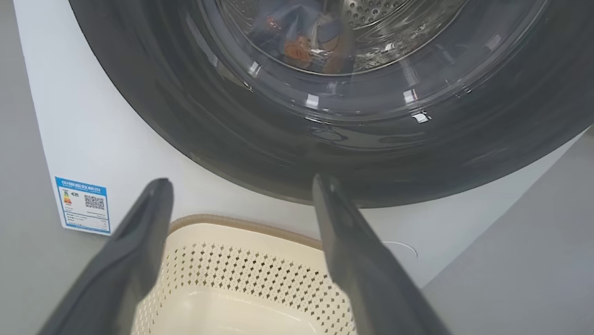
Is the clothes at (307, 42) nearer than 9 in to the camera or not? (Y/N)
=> N.
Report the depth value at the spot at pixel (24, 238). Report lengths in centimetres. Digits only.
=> 48.2
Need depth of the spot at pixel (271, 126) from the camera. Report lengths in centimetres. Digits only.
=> 34.7
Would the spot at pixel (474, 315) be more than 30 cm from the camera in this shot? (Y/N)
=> Y.
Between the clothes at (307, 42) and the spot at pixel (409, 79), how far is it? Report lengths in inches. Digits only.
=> 4.8
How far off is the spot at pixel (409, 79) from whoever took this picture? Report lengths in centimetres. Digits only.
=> 37.3
